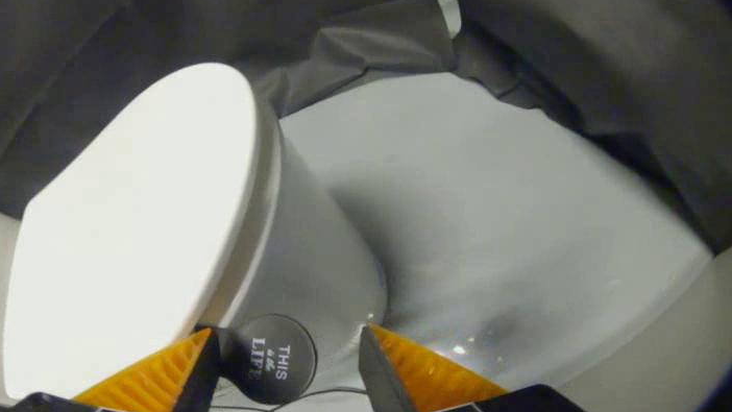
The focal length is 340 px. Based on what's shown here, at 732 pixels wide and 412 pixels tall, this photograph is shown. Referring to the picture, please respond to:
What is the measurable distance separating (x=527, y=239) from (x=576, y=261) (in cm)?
9.9

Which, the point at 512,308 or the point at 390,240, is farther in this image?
the point at 390,240

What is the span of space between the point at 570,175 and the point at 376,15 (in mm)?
602

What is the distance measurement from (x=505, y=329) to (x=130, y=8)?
1047 mm

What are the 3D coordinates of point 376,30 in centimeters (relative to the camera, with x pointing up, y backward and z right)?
(49.8, -73.6, 5.2)

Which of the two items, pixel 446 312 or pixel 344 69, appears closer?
pixel 446 312

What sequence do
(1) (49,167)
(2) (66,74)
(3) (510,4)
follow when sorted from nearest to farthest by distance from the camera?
(3) (510,4) < (2) (66,74) < (1) (49,167)

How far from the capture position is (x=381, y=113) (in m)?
0.76

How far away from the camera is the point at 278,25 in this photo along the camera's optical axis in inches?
29.03

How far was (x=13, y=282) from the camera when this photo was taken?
24.2cm

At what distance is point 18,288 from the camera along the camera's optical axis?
0.23m

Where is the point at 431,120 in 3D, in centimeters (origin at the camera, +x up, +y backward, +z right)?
(20.6, -69.3, 14.6)

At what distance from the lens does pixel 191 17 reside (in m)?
0.61

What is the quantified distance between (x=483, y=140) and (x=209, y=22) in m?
0.71

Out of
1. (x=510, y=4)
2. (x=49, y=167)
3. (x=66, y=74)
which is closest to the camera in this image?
(x=510, y=4)

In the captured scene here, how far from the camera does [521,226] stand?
51.4 centimetres

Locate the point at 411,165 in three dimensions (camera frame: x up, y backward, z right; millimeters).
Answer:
(90, -654, 91)

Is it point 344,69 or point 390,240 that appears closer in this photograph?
point 390,240

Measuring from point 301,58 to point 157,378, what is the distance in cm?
92.1

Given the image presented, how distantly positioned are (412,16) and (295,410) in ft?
3.20

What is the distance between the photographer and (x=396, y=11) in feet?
2.25

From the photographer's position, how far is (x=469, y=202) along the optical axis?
0.57 meters

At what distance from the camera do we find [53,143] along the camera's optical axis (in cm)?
62.6
